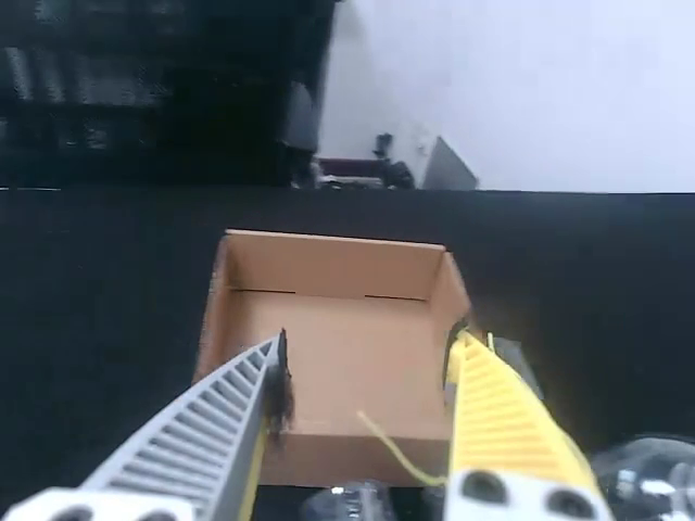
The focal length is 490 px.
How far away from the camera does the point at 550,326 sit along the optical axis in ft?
1.28

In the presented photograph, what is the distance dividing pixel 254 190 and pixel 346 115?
5.079ft

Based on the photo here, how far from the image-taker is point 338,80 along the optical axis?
6.208ft

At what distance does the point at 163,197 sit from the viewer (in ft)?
1.46

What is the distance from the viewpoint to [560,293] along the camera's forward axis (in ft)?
1.39

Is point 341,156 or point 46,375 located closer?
point 46,375

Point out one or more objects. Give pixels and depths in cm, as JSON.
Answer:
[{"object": "box", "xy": [338, 270], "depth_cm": 35.9}]

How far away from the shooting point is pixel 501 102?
1239 mm

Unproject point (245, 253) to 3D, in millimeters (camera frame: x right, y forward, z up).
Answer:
(-63, 350, 1)

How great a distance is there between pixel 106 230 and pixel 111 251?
0.091ft

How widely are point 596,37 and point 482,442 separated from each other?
1.07m

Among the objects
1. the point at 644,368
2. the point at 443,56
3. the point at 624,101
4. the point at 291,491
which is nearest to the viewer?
the point at 291,491

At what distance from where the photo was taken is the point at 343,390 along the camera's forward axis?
0.31 metres

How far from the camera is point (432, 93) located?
1575 millimetres

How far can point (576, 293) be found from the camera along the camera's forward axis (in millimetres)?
426

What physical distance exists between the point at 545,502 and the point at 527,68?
1.23m

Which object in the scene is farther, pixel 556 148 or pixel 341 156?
pixel 341 156

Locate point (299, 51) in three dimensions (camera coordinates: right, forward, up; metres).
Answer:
(-0.042, 0.583, 0.239)
